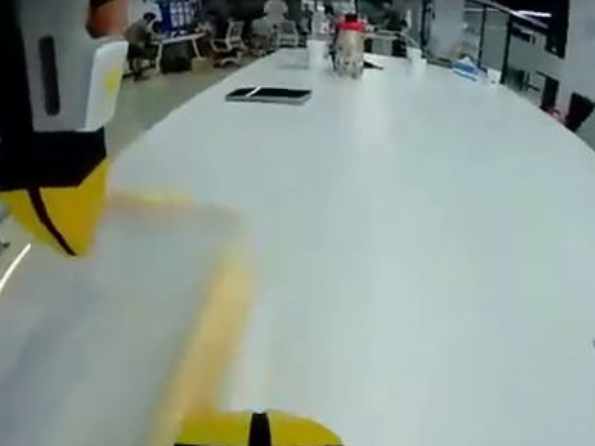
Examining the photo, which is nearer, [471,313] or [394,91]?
[471,313]

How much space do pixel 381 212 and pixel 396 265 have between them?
0.069 meters

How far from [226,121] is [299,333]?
0.392 metres

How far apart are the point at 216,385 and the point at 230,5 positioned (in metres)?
5.933

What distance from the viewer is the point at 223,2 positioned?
4.519 meters

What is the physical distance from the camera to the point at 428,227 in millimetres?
275

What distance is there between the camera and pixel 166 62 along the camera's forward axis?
4640mm

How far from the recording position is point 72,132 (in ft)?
0.299

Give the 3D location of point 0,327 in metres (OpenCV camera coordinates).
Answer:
(-0.226, 0.071, 0.160)

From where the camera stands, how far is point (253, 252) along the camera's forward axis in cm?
23.8

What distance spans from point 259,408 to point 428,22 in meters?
6.447

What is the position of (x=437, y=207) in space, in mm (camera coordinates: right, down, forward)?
(140, -19, 303)

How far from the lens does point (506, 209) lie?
0.317 meters

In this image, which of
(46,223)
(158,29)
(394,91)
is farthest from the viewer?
(158,29)

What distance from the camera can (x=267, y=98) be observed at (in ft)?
1.904

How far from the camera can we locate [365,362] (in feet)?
0.550

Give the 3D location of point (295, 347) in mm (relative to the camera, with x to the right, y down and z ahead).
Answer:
(0, 70, 174)

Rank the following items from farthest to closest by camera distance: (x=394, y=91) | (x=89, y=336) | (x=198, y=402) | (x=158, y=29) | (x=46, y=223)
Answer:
(x=158, y=29) → (x=394, y=91) → (x=89, y=336) → (x=198, y=402) → (x=46, y=223)

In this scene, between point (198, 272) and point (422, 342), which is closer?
point (422, 342)

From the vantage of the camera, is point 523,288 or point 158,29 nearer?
point 523,288

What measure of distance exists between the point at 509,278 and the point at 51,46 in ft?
1.032

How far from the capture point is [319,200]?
0.301 metres

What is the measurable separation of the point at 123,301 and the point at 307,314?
4.92 inches
